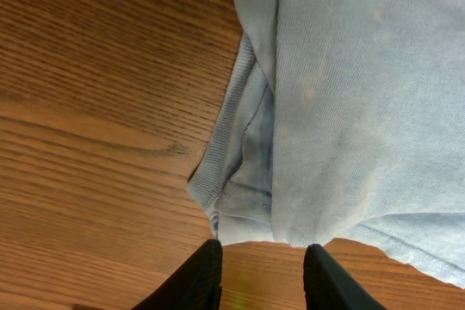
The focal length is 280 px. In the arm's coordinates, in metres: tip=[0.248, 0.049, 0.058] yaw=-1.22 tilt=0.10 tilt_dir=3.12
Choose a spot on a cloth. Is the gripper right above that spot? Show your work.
Cloth: pixel (374, 146)
Spot straight below the gripper: (268, 157)
Offset right in the image ≈ 0.053 m
Offset up in the image ≈ 0.009 m
Image right, in the arm's axes = (cos(yaw), sin(yaw)) = (cos(-1.22), sin(-1.22)) = (0.344, -0.939)
Image up, in the arm's axes = (-sin(yaw), cos(yaw)) = (0.939, 0.344)
Move = offset right × image right + offset up × image up = 0.053 × (0.344, -0.939) + 0.009 × (0.939, 0.344) = (0.027, -0.047) m
New position = tip + move = (0.248, 0.049) + (0.027, -0.047) = (0.275, 0.002) m
Length of the move = √(0.027² + (-0.047)²) = 0.054 m
Lined up (within 0.02 m)? 0.054 ≥ 0.02, so no
